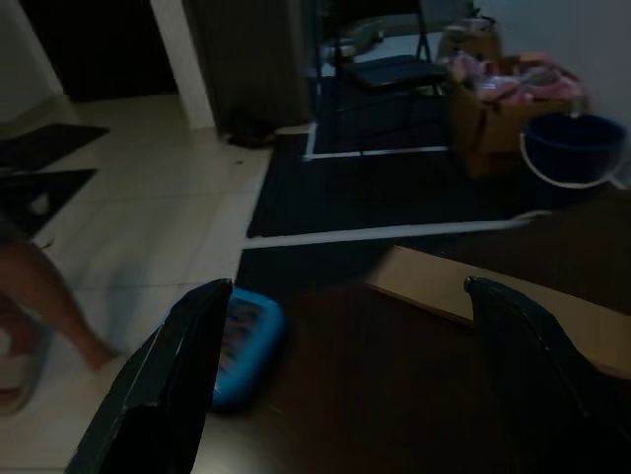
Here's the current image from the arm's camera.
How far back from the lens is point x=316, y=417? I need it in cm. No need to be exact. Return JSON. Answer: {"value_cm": 19}
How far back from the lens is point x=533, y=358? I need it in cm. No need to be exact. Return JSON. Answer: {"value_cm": 8}
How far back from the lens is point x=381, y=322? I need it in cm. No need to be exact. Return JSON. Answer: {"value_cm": 23}
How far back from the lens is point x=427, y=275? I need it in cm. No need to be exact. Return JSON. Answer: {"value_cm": 25}
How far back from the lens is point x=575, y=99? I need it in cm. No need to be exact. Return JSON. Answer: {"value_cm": 135}
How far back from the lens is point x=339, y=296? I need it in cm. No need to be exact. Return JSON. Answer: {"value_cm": 25}
